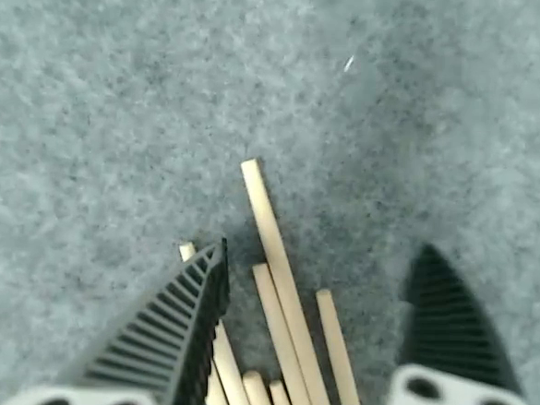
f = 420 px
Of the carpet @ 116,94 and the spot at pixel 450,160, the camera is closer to the carpet @ 116,94.
